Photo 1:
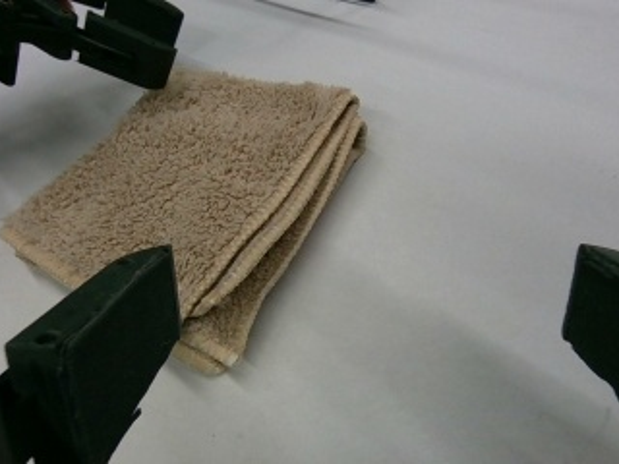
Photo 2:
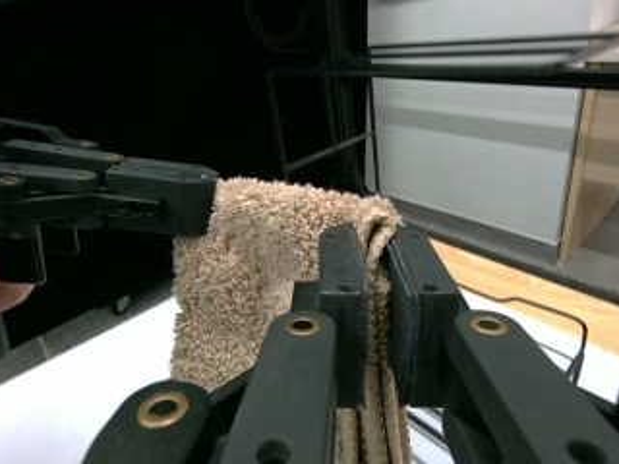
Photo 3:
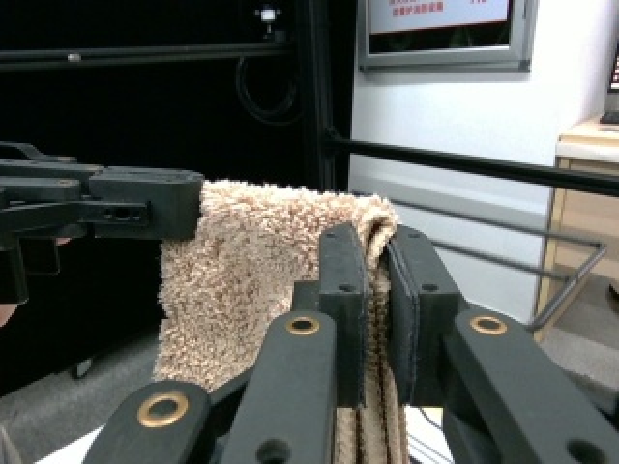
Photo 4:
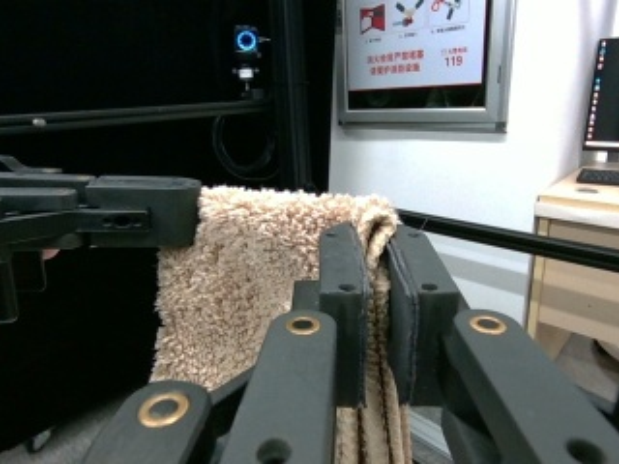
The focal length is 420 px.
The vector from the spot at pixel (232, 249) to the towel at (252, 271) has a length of 1.1 centimeters.
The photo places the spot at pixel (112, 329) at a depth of 146.0 centimeters.
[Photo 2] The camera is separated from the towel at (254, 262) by 16.3 centimeters.
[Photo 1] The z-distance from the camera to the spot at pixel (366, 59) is 23.2 centimeters.
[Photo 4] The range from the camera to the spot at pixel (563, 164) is 129.4 centimeters.
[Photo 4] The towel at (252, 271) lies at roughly 16.4 centimeters from the camera.
